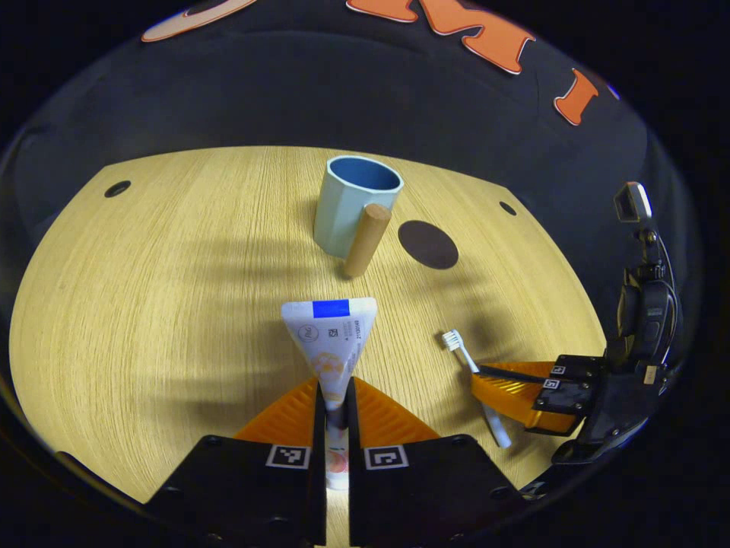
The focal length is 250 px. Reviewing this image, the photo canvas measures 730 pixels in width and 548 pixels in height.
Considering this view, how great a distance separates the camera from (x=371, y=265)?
0.902 ft

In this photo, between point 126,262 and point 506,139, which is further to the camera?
point 506,139

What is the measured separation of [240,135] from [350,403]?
18.26 inches

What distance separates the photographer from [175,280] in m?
0.19

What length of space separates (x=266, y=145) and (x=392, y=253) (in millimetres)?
326

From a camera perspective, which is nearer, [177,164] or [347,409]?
[347,409]

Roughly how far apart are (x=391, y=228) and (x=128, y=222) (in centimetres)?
37.8

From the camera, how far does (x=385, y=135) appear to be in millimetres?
390

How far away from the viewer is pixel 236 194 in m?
0.29

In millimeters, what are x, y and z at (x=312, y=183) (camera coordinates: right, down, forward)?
(-77, -160, 345)

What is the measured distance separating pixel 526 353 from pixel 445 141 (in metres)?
0.45

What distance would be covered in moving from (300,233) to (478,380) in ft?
0.88

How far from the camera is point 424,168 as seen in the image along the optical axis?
472 millimetres

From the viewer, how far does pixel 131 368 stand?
12.6 centimetres

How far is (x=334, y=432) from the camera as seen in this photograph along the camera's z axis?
0.11 metres

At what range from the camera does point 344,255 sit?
26.4cm

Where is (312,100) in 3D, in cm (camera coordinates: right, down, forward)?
(-7.0, -32.4, 29.4)

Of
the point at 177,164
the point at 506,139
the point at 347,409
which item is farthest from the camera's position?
the point at 506,139

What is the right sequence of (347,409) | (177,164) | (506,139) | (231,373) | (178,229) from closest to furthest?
1. (347,409)
2. (231,373)
3. (178,229)
4. (177,164)
5. (506,139)

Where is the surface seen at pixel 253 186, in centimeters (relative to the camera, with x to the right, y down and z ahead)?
(-16.0, -15.0, 31.1)

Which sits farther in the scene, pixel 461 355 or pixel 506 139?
pixel 506 139

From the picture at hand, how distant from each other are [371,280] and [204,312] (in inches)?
6.90

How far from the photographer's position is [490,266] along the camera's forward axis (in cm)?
34.1
